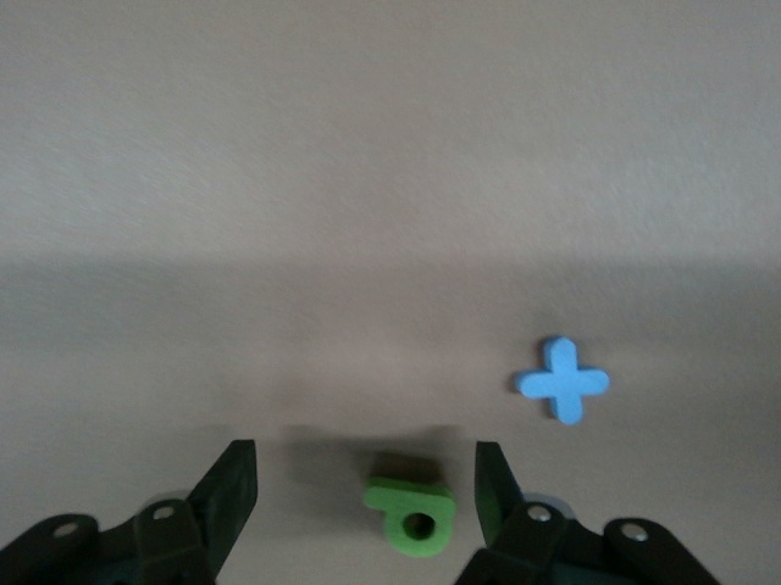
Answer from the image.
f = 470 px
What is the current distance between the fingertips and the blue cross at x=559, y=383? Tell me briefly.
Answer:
The blue cross at x=559, y=383 is 7.4 cm away.
